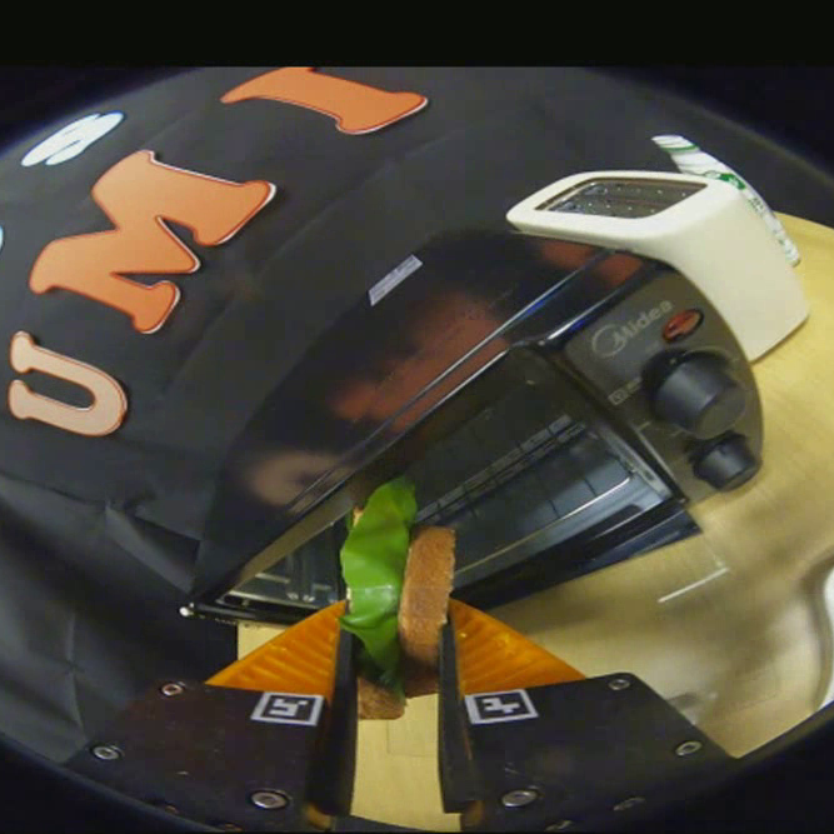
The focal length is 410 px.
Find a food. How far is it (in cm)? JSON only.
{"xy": [399, 664], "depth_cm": 11.5}
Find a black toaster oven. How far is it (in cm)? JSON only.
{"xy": [527, 379], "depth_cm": 12.0}
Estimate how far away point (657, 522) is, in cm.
19.5
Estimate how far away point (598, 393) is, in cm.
11.9
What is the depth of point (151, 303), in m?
0.528
